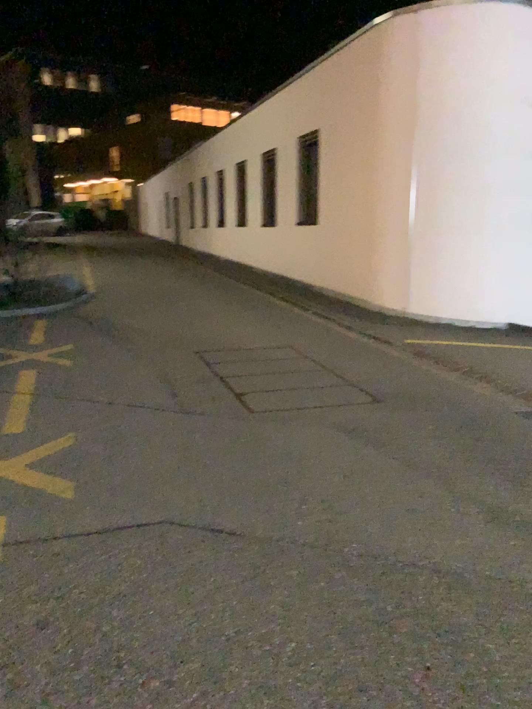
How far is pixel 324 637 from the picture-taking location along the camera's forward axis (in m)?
2.18

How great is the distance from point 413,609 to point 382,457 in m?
1.55

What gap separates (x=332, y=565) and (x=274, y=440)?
149cm

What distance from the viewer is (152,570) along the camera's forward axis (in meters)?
2.55

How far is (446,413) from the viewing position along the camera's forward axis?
15.8 feet

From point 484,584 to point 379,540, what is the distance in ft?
1.69

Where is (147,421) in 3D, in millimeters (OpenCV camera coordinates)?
(-871, 549, 4348)

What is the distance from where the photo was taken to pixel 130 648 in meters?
2.09

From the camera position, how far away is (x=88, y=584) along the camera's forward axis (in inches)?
96.3

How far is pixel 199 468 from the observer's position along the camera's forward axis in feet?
11.8

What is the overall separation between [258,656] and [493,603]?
1.01 metres

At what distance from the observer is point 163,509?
3.07 metres

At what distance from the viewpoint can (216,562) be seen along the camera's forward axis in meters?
2.63

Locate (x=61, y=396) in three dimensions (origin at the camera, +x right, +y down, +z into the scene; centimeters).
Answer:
(-167, 40, 483)

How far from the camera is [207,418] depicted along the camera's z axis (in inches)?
176

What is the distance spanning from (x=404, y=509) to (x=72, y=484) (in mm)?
1836

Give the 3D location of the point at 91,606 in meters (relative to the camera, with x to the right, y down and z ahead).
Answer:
(-0.68, 1.02, 2.31)

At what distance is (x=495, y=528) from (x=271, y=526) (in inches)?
44.7
